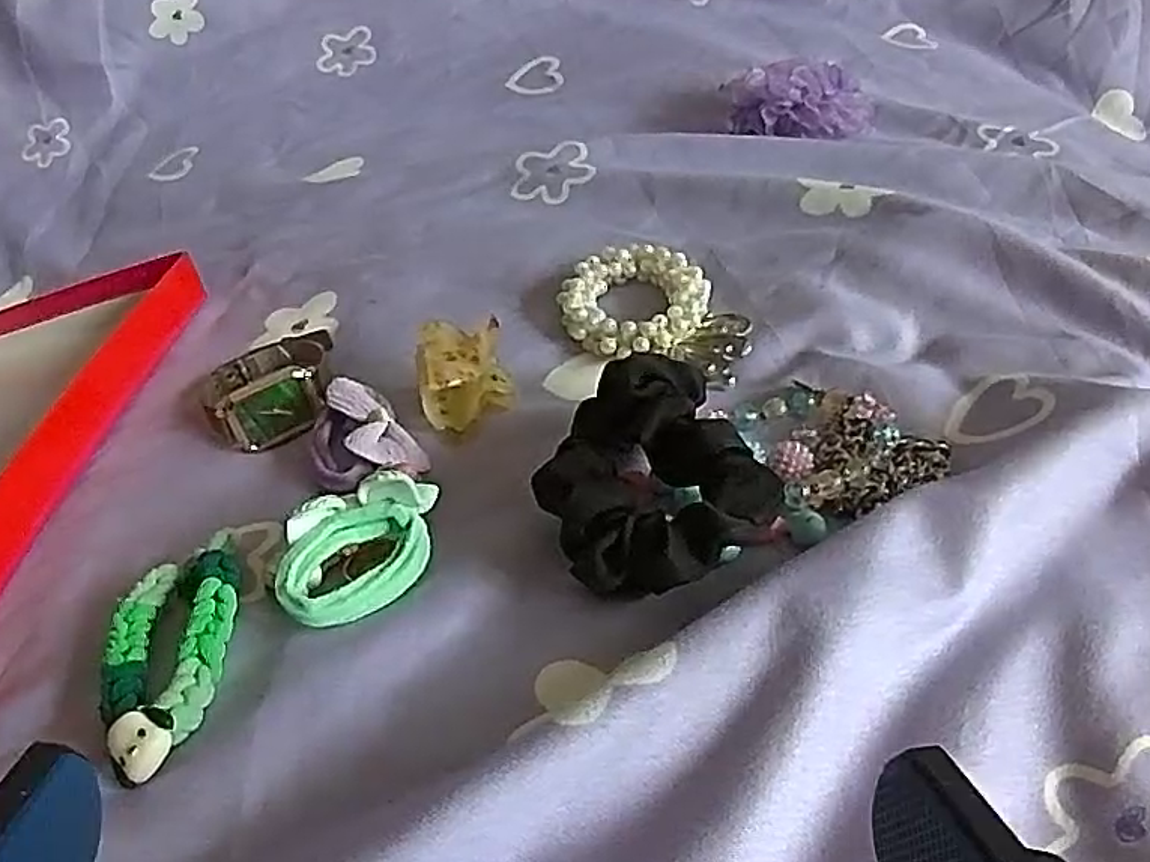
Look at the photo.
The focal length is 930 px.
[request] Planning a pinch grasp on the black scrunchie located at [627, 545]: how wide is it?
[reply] approximately 0.053m
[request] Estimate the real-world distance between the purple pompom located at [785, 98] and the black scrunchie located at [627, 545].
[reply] approximately 0.302m
